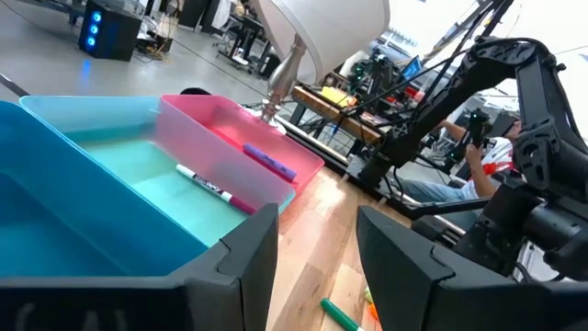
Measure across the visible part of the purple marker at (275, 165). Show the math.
Actual size ≈ 11.6 cm
Edges: (244, 146), (294, 177)
Apparent size = √((294 - 244)² + (177 - 146)²) = 59 px
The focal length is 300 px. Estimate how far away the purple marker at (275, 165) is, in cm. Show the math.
Depth = focal length × actual size / apparent size = 300 × 11.6 / 59 = 59.0 cm
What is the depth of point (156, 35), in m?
3.876
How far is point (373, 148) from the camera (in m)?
0.744
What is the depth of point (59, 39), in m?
2.943
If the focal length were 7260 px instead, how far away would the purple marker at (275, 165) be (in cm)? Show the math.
Depth = focal length × actual size / apparent size = 7260 × 11.6 / 59 = 1427.4 cm
